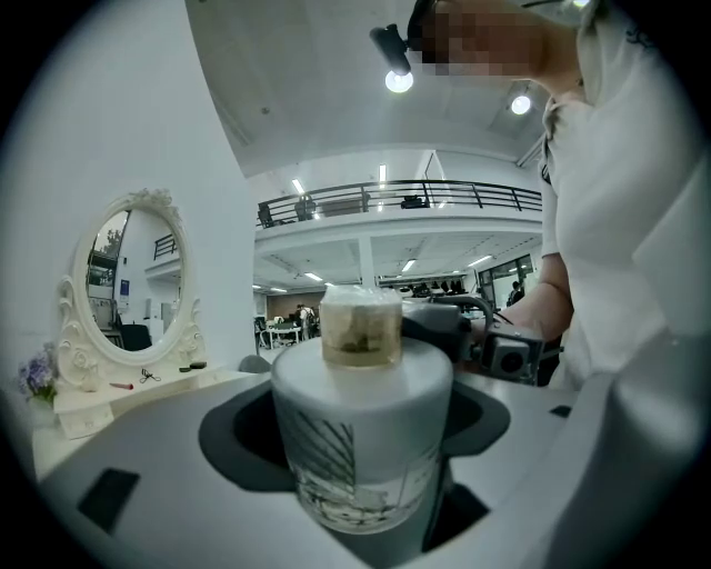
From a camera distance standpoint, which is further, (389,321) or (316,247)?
(316,247)

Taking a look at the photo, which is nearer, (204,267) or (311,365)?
(311,365)

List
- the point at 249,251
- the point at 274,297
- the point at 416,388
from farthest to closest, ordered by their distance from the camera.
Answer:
1. the point at 274,297
2. the point at 249,251
3. the point at 416,388

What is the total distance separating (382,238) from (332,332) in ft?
10.899

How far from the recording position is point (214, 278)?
2.560 ft

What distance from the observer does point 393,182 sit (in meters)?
3.430

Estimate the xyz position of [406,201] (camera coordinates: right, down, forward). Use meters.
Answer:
(1.089, -1.834, 3.381)

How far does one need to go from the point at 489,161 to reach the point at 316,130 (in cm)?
476.2

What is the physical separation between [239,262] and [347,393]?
1.283 m

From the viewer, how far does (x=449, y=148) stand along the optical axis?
3413mm

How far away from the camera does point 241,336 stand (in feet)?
3.178

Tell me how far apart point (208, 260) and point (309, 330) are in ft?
18.657

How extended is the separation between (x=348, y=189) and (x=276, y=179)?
2.471 m

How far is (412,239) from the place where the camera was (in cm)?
333.8

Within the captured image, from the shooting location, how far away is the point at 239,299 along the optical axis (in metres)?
0.999

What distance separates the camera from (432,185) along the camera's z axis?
329.3 cm

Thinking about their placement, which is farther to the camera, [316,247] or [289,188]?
[289,188]

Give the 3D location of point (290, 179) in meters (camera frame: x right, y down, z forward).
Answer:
(-1.950, -3.129, 4.295)

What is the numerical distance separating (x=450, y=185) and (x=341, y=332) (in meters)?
4.464

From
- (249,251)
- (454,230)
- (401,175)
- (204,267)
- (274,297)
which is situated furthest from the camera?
(274,297)

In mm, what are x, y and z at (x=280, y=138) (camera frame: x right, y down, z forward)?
(-1866, -3613, 3126)

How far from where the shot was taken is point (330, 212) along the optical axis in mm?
3492

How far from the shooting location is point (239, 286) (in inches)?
40.01
